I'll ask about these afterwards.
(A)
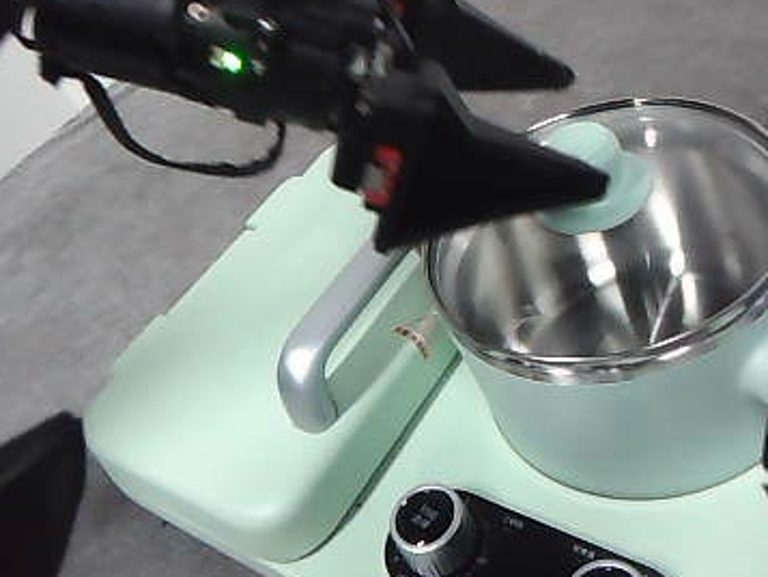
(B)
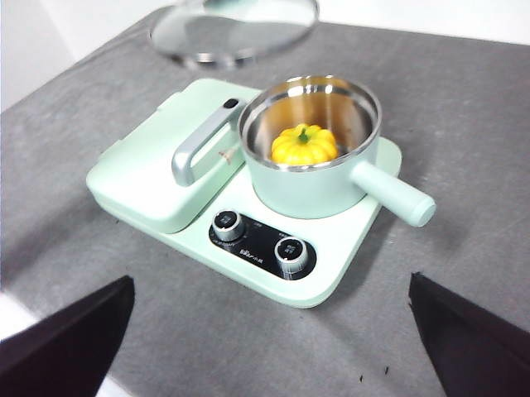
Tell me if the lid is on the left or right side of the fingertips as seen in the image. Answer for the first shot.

Right

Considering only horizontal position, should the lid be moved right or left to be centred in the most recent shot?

Right

